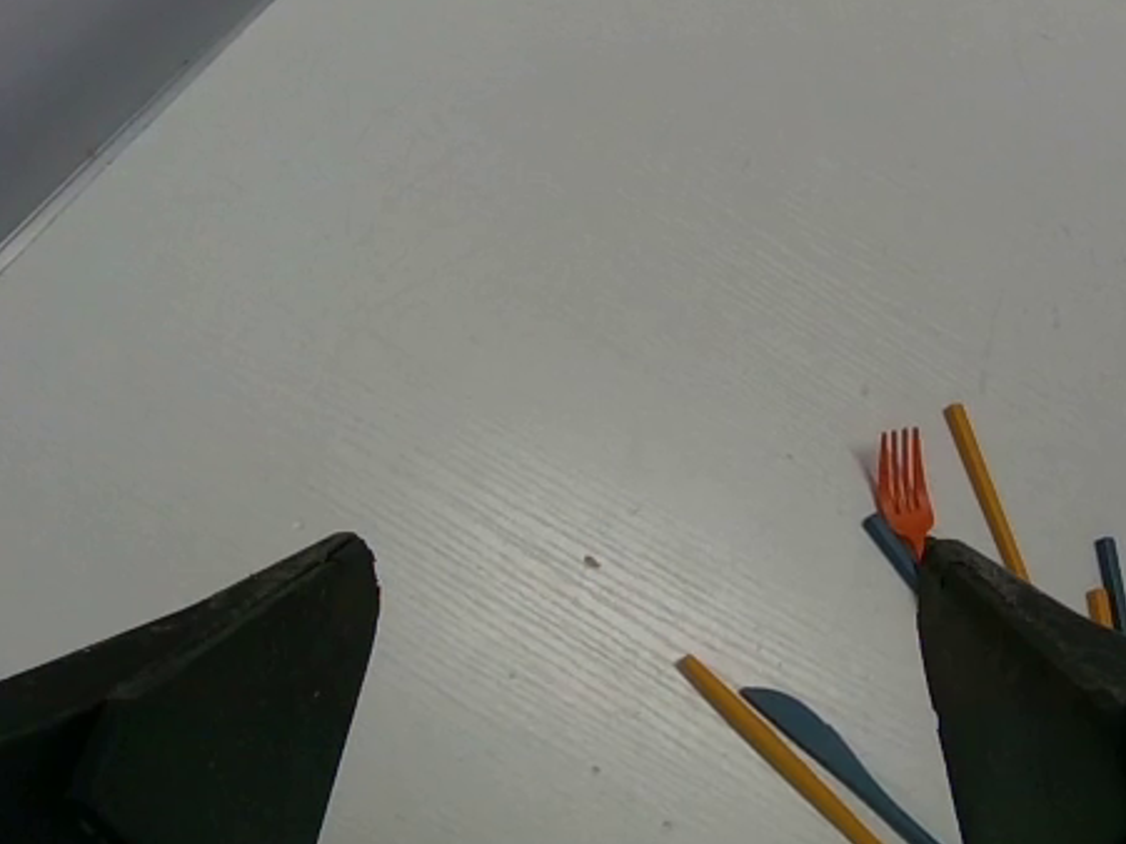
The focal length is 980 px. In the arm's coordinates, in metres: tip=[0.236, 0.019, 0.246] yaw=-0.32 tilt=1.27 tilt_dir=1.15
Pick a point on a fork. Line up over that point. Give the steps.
Fork: pixel (900, 488)
Spot straight below the gripper: (473, 717)
Gap right in the picture ~ 0.179 m
Gap up in the picture ~ 0.105 m
Picture right, in the arm's axes = (cos(yaw), sin(yaw)) = (cos(-0.32), sin(-0.32)) = (0.949, -0.315)
Picture up, in the arm's axes = (-sin(yaw), cos(yaw)) = (0.315, 0.949)
Move = gap right * picture right + gap up * picture up = 0.179 * (0.949, -0.315) + 0.105 * (0.315, 0.949) = (0.203, 0.043) m
Goal = tip + move = (0.236, 0.019) + (0.203, 0.043) = (0.439, 0.062) m
Distance to move = sqrt(0.203**2 + 0.043**2) = 0.208 m
Already lined up (within 0.02 m)? 0.208 >= 0.02, so no
